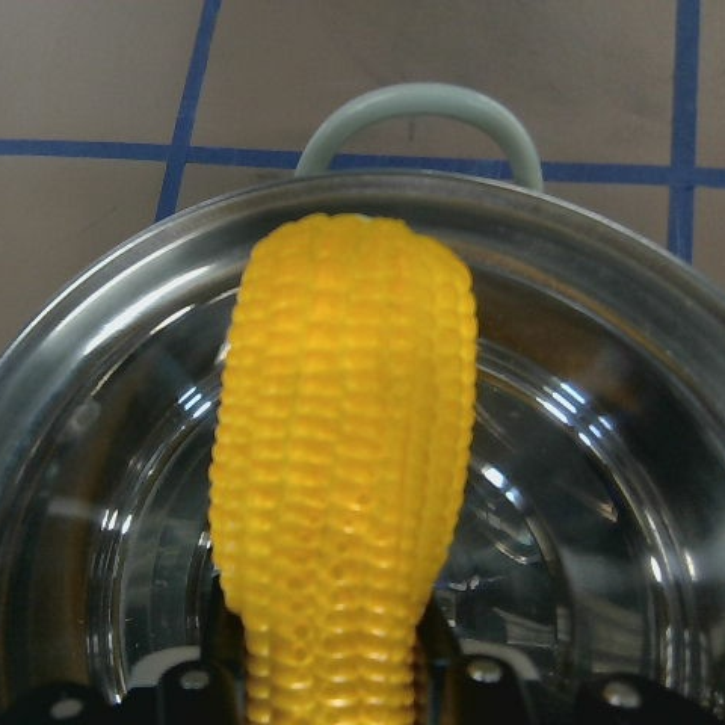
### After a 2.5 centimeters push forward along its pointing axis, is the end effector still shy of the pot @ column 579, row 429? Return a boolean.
true

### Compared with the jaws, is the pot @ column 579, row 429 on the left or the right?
right

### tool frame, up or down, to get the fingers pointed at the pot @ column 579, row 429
up

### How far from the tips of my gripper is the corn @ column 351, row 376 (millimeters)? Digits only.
60

